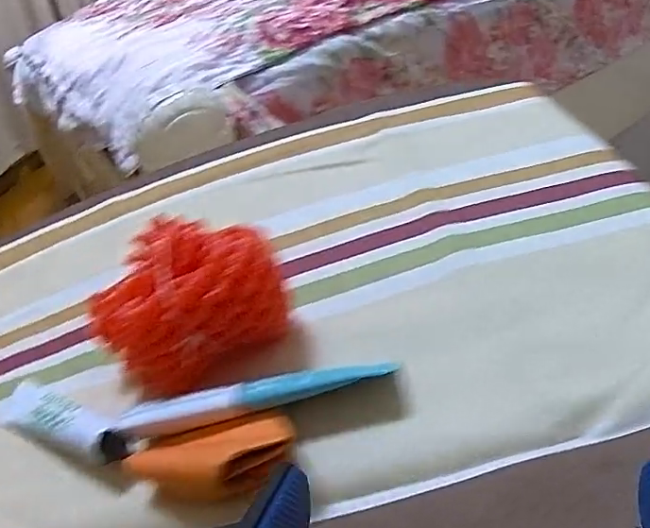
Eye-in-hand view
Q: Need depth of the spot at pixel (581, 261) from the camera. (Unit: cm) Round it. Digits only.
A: 20
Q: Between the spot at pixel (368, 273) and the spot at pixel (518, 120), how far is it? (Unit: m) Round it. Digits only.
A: 0.14
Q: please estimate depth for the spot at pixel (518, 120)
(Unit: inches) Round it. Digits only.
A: 12
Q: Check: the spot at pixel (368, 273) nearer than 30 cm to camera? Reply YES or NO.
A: YES
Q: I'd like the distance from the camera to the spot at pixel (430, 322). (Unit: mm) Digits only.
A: 197
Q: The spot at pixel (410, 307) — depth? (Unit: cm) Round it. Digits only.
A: 21
